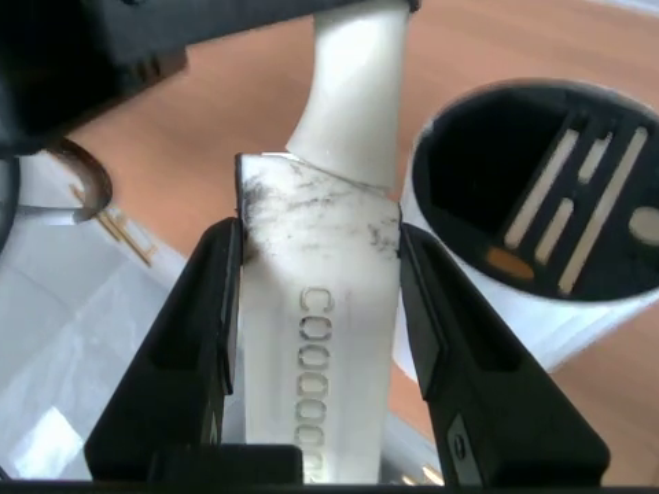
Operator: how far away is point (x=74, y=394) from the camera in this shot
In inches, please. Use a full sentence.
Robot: The z-distance from the camera to point (x=74, y=394) is 50.0 in.
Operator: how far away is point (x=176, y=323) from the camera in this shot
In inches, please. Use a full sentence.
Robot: The z-distance from the camera to point (x=176, y=323) is 3.6 in.
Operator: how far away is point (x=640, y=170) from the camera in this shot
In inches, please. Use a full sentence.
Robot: The z-distance from the camera to point (x=640, y=170) is 10.1 in.
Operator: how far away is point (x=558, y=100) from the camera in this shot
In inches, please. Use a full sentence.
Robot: The z-distance from the camera to point (x=558, y=100) is 10.8 in.
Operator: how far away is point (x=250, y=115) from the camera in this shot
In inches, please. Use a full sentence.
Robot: The z-distance from the camera to point (x=250, y=115) is 23.9 in.
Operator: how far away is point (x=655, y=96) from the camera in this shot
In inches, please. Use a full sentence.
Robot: The z-distance from the camera to point (x=655, y=96) is 22.3 in.
